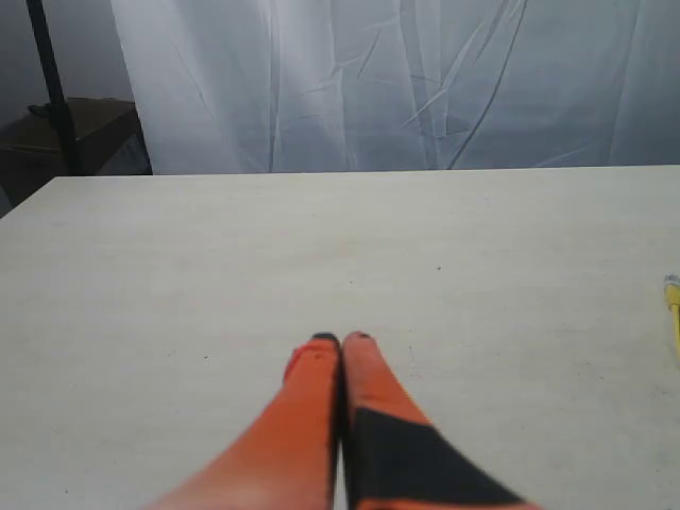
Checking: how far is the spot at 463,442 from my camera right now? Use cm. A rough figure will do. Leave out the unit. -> 33
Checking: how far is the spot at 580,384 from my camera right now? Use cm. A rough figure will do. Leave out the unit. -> 36
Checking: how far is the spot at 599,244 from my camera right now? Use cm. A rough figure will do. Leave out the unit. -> 52
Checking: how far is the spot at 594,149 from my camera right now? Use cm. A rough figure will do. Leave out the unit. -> 80
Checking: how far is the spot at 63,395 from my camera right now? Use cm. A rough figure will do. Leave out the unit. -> 37
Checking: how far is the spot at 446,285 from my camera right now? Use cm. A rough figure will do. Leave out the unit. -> 47
